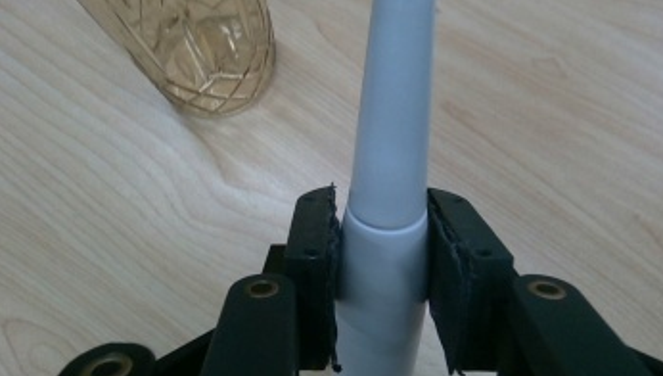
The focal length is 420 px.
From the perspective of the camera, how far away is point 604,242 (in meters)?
0.210

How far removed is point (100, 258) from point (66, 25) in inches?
5.86

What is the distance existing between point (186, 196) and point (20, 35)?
0.499 ft

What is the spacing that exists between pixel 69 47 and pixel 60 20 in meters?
0.022

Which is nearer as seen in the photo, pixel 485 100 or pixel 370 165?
pixel 370 165

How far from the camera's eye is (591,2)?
25.4 centimetres

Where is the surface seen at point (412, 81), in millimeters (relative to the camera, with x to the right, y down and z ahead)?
(15, -20, 79)

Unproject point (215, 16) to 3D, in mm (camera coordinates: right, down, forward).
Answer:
(-45, -67, 165)

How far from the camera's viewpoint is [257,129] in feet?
0.772

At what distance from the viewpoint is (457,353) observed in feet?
0.251

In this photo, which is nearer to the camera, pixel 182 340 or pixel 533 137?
pixel 182 340

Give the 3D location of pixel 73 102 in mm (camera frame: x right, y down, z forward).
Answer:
(-148, -49, 243)

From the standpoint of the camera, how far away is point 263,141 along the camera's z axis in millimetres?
233

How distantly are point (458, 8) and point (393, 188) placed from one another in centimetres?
21.5

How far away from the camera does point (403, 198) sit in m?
0.084

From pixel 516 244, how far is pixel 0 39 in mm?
322

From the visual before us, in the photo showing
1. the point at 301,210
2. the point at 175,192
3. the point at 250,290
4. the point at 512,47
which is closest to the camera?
the point at 250,290

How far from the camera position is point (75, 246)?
21.8cm

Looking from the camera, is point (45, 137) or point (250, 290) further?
point (45, 137)

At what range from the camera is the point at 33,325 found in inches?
8.16

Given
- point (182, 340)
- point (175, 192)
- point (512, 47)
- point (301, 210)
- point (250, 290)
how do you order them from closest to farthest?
point (250, 290)
point (301, 210)
point (182, 340)
point (175, 192)
point (512, 47)

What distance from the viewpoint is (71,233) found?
22.1 centimetres

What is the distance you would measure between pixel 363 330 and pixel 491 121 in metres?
0.176
